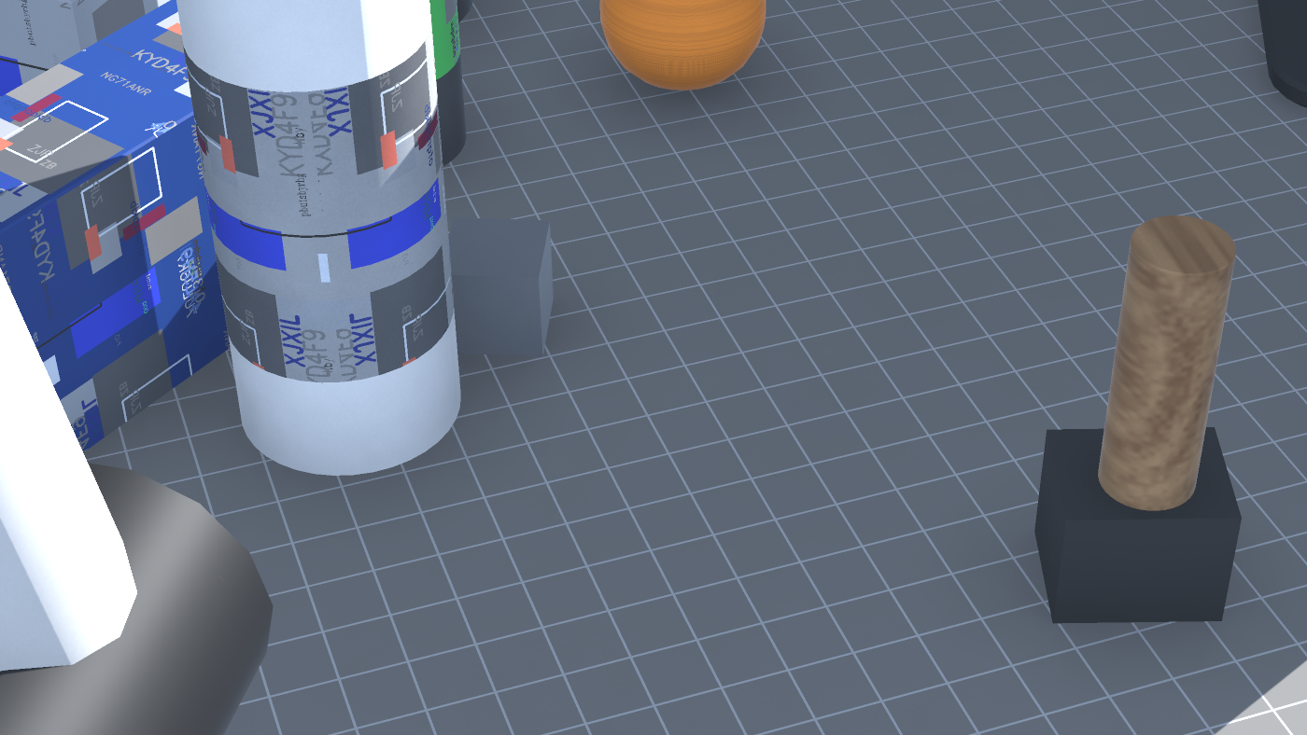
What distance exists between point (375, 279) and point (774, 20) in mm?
333

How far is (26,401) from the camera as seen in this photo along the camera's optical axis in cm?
45.3

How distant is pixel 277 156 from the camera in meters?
0.716

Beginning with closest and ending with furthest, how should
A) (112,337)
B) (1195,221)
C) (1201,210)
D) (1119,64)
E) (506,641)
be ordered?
(1195,221), (506,641), (112,337), (1201,210), (1119,64)

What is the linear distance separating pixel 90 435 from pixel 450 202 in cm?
18.3

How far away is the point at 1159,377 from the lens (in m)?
0.680

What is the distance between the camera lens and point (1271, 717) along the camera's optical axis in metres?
0.704

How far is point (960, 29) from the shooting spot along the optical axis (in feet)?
3.341

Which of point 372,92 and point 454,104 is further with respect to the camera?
point 454,104

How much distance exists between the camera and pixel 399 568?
0.759 m

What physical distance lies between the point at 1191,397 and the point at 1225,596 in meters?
0.078

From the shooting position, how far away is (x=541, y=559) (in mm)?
761

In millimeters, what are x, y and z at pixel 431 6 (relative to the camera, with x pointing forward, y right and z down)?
(895, -83, -136)

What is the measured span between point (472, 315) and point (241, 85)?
0.158 metres

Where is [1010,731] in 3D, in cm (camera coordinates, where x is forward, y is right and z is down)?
(70.1, 10.5, 10.8)

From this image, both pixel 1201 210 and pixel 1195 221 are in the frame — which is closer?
pixel 1195 221

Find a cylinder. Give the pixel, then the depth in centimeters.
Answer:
[1165, 360], 67.6 centimeters

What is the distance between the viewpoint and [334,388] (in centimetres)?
77.1
